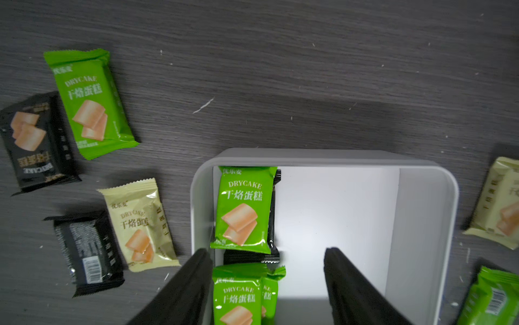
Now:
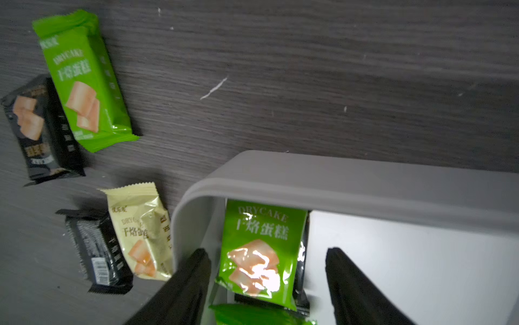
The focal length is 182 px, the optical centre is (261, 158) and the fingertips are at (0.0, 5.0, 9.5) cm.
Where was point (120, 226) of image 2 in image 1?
[118, 220]
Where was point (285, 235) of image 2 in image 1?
[260, 198]
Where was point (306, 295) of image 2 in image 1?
[277, 248]
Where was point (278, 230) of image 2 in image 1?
[256, 195]
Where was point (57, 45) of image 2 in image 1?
[70, 71]
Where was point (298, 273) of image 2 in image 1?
[270, 222]
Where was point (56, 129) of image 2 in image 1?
[56, 140]
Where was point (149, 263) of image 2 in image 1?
[147, 249]
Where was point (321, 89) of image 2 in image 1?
[276, 106]
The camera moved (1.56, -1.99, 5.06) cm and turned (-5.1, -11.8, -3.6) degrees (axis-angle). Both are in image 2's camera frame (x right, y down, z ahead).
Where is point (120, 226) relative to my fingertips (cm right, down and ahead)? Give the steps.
In image 1: (118, 220)
Lens distortion: small
With the camera's turn undone = (118, 220) rotated by (5.1, 11.8, 3.6) degrees = (171, 189)
Disparity in x = 171 − 120 = 51 px
Pixels from centre = 171 − 261 = -90 px
Depth = (focal length × move right − pixels from centre × move ahead) ÷ disparity = (182 × 1.56 − (-90) × 5.06) ÷ 51 = (283.92 − (-455.4)) ÷ 51 = 739.32 ÷ 51 = 14.5 cm
Right of the camera ≈ -11.3 cm
Down from the camera ≈ 5.1 cm
Offset = (right, down, depth) − fingertips = (-11.3, 5.1, 14.5) − (0.0, 5.0, 9.5) = (-11.3, 0.1, 5.0) cm
Would the fingertips close on that exact spot? no
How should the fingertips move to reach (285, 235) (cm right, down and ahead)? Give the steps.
In image 1: (260, 198)
Lens distortion: small
With the camera's turn undone = (260, 198) rotated by (5.1, 11.8, 3.6) degrees = (296, 183)
Disparity in y = 183 − 235 = -52 px
Pixels from centre = 183 − 158 = 25 px
Depth = (focal length × move down − pixels from centre × move ahead) ÷ disparity = (182 × (-1.99) − 25 × 5.06) ÷ (-52) = (-362.18 − 126.5) ÷ (-52) = -488.68 ÷ (-52) = 9.4 cm
Right of the camera ≈ 1.2 cm
Down from the camera ≈ 3.7 cm
Offset = (right, down, depth) − fingertips = (1.2, 3.7, 9.4) − (0.0, 5.0, 9.5) = (1.2, -1.3, -0.1) cm
Would the fingertips close on that exact spot? maybe
